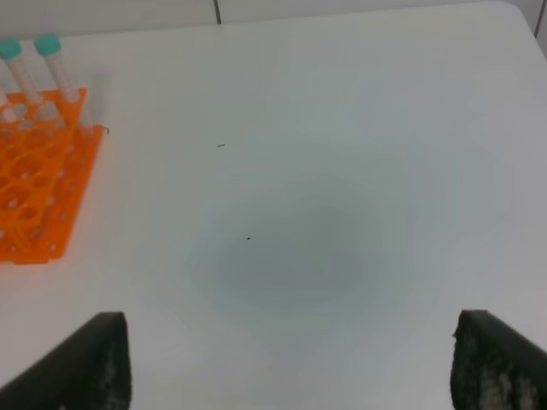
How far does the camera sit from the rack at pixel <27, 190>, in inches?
18.0 inches

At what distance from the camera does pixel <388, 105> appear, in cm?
57.6 centimeters

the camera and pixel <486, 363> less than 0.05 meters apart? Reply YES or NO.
NO

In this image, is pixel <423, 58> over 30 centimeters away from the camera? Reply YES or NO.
YES

